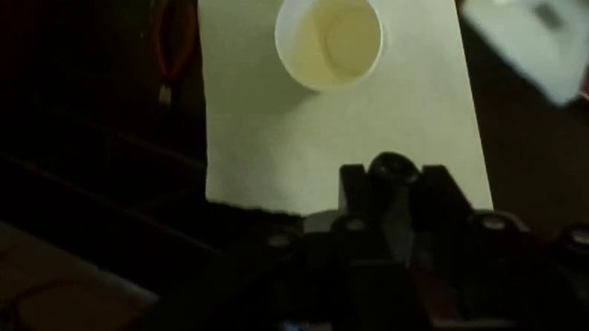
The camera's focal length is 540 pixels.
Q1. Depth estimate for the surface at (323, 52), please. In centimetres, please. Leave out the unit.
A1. 47.9

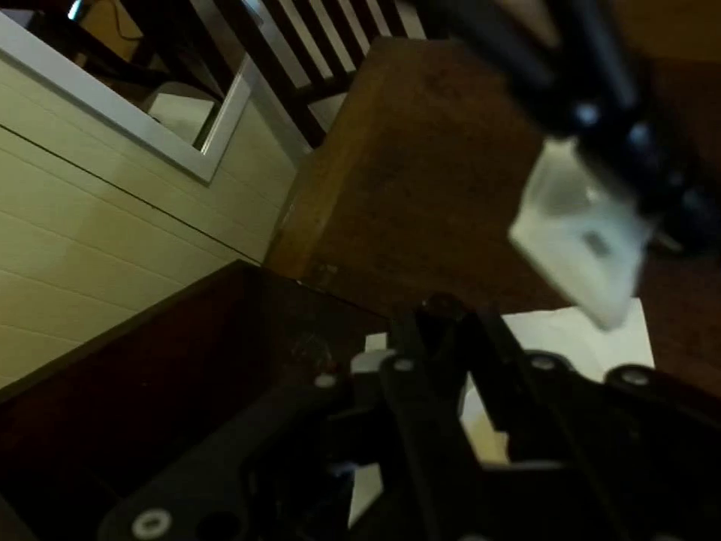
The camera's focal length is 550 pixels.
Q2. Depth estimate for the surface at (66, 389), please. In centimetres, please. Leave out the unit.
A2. 48.2

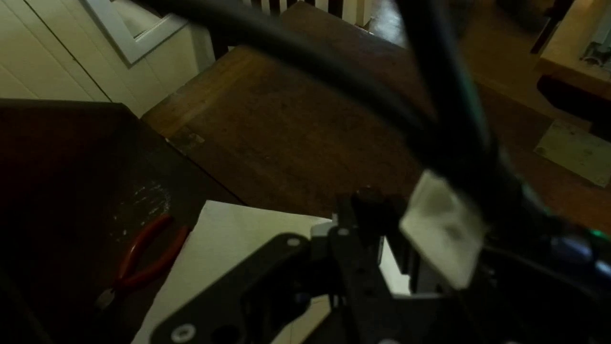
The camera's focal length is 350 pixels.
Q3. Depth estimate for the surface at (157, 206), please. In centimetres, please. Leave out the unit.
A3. 40.4

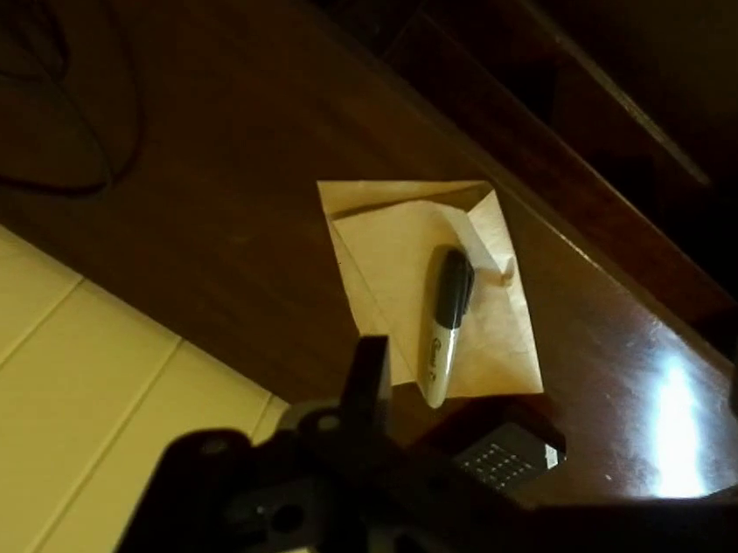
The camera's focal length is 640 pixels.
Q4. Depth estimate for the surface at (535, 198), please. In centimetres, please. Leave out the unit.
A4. 33.6

